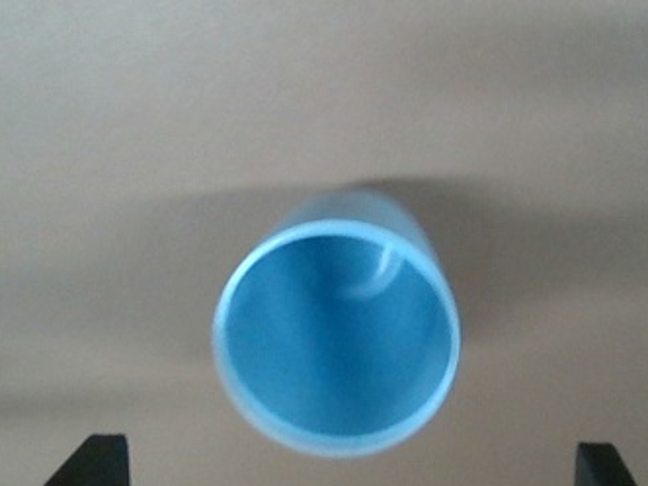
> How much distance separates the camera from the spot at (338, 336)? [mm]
318 millimeters
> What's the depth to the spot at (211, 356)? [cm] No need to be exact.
36 centimeters
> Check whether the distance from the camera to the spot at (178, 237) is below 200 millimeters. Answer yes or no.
No
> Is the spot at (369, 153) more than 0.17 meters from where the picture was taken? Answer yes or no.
Yes
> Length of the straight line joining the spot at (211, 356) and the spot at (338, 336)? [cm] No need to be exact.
7 centimeters
